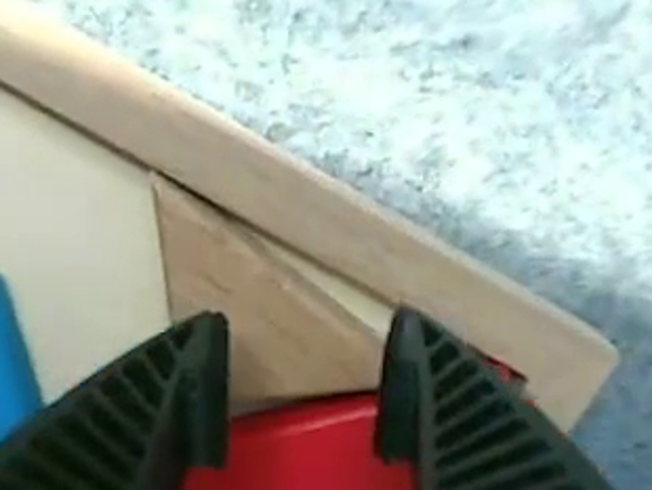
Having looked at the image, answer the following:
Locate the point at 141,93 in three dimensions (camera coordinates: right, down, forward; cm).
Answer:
(-2.6, -2.2, 13.4)

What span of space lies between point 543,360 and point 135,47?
75mm

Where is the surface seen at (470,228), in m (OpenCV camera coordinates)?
(0.021, -0.003, 0.141)

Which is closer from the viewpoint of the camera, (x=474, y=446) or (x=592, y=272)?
(x=474, y=446)

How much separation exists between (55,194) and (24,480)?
0.176ft

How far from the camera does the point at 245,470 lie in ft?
0.475

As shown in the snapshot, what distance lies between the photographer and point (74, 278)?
141 millimetres

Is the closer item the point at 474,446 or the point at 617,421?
the point at 474,446

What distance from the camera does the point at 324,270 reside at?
141mm

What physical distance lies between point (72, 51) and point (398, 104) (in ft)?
0.156

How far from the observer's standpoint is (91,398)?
10.7 centimetres

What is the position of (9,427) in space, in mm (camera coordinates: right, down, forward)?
(-47, 27, 143)

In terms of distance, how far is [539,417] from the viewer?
0.106 meters

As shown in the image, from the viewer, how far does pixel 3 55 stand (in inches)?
5.24

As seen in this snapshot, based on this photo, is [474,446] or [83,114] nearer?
[474,446]

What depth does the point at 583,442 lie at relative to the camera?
0.151m

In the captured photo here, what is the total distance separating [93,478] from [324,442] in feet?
0.173

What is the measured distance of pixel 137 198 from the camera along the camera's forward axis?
138mm

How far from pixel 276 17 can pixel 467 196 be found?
1.50 inches

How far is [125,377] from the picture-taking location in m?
0.111

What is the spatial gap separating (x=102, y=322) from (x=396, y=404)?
0.049 meters
